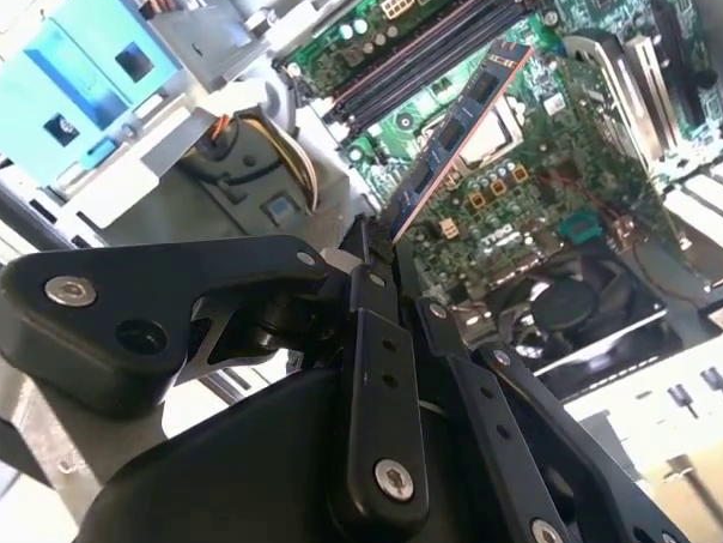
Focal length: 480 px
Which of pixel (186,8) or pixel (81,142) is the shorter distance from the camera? pixel (81,142)
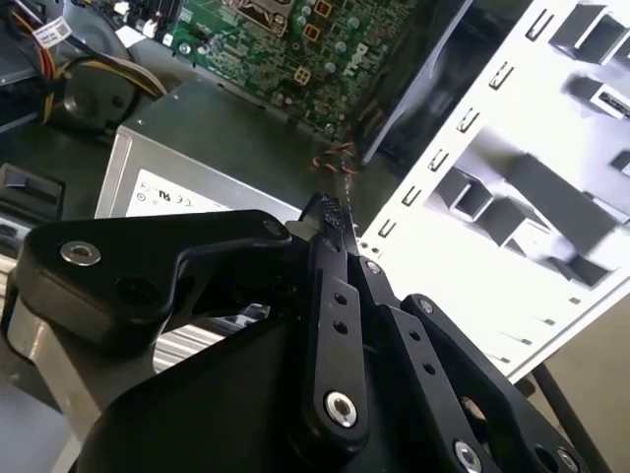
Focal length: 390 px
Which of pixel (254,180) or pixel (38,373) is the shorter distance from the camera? pixel (38,373)
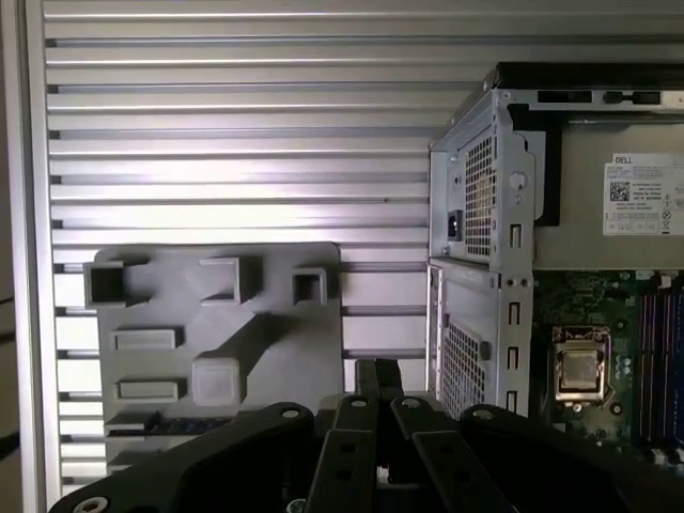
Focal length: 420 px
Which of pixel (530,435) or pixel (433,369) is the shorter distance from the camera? pixel (530,435)
